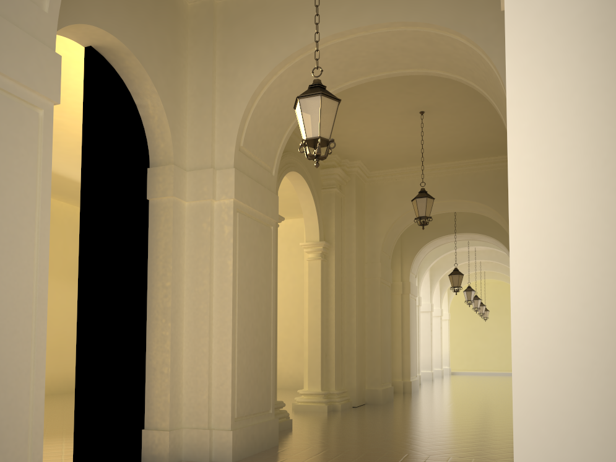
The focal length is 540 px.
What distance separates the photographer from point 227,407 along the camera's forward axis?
703cm

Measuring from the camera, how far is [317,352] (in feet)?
43.8

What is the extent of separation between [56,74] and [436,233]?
16.2 meters

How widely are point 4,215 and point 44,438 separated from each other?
622cm

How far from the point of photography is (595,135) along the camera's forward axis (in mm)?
1876

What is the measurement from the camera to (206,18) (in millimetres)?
8265

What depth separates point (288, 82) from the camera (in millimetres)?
8216

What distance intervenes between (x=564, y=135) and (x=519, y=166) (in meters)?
0.17

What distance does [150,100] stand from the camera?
755cm

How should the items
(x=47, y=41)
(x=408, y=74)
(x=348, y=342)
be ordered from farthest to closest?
(x=348, y=342), (x=408, y=74), (x=47, y=41)

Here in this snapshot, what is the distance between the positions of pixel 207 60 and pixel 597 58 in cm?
687

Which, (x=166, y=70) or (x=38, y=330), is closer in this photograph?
(x=38, y=330)

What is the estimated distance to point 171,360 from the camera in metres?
7.05

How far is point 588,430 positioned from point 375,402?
13595 mm

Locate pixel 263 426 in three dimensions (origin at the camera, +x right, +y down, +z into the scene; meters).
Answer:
(-0.67, 2.88, 7.73)

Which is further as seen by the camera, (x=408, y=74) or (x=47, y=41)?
(x=408, y=74)

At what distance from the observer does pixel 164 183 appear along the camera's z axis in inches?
297

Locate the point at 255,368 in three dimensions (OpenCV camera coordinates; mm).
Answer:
(-769, 2009, 7794)

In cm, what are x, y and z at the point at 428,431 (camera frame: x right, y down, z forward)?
(225, 369, 963)

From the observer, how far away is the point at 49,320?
18.2 m

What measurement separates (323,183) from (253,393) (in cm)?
799

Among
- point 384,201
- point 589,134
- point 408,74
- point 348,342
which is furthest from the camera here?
point 384,201

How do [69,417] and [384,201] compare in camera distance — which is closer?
[69,417]
